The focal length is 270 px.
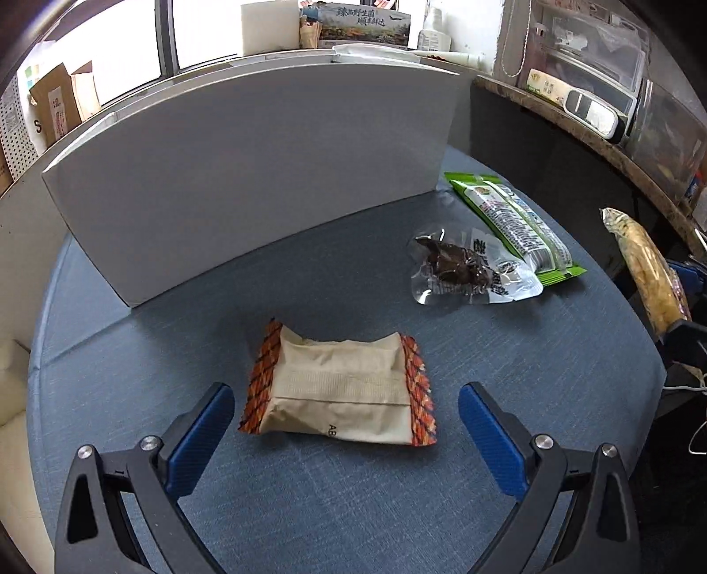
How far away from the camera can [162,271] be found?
14.8 cm

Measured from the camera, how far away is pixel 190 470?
0.209 ft

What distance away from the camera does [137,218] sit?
113 mm

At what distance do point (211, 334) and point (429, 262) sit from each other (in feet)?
0.461

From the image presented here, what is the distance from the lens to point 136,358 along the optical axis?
0.131 metres

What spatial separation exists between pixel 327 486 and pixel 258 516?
37 mm

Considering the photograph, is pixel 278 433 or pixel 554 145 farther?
pixel 554 145

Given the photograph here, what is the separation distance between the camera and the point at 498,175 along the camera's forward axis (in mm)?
284

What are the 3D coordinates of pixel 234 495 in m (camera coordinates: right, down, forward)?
(-0.054, 0.089, 0.096)

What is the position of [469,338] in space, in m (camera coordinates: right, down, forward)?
(0.072, 0.019, 0.150)

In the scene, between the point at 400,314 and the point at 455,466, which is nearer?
the point at 455,466

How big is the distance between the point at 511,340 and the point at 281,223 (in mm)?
172

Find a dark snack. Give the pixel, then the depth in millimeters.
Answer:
(464, 269), 161 millimeters

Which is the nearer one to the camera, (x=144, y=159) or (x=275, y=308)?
(x=144, y=159)

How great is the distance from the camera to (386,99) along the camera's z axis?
14.0 cm

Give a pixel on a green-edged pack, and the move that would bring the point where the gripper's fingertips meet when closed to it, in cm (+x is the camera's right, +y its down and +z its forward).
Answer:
(517,225), offset (14.1, -10.2, 5.9)

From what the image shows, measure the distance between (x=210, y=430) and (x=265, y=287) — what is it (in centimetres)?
10.0

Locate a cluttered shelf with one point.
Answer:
[618,111]

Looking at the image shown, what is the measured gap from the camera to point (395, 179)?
0.204 metres

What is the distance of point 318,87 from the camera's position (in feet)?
0.376
